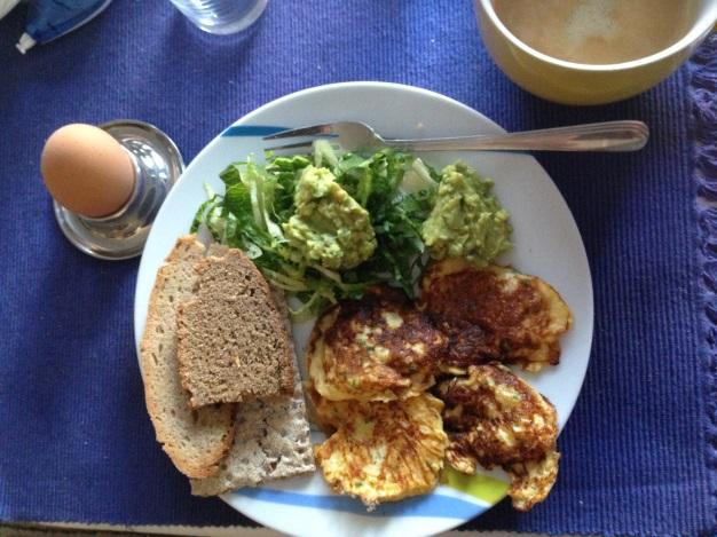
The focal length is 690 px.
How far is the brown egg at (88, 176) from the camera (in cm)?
37.2
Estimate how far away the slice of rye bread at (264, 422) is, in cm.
37.2
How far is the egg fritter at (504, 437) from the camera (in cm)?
35.2
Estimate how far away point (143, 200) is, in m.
0.417
